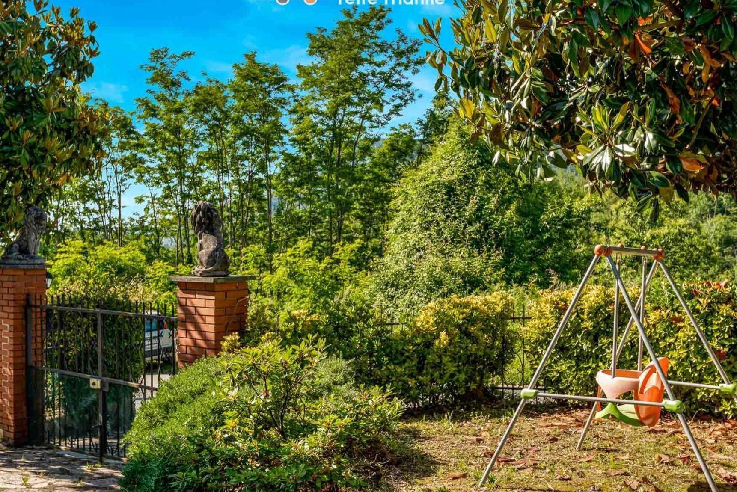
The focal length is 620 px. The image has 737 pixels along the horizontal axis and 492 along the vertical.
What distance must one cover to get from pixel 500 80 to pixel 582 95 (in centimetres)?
51

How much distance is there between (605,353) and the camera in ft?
22.9

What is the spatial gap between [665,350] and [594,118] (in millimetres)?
4641

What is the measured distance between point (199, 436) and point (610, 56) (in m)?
3.12

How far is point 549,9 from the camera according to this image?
3.12m

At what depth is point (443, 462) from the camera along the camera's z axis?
5111 millimetres

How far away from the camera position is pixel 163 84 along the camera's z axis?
1934 cm

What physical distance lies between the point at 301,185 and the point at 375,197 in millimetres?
2454

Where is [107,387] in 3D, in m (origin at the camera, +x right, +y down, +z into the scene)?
(-2.82, 1.53, 6.66)

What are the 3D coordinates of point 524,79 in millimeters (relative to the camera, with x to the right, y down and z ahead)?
(848, -910, 3437)

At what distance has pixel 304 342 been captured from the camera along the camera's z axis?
4.00 m

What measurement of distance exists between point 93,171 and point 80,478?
339 cm

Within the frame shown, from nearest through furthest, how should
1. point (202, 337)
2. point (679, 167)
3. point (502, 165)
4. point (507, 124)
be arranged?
point (679, 167)
point (507, 124)
point (202, 337)
point (502, 165)

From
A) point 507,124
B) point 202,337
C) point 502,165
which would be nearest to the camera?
point 507,124

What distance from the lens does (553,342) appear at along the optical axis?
4135 mm

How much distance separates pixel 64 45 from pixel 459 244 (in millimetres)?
9619

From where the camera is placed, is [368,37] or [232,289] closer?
[232,289]

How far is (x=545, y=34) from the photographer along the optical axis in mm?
3312

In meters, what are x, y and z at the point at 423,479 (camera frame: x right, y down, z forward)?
(0.42, 1.77, 4.72)

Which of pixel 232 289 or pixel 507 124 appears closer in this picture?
pixel 507 124

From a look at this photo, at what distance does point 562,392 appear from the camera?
7220mm

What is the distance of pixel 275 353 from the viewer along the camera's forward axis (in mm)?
3969

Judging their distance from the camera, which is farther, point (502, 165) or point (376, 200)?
point (376, 200)
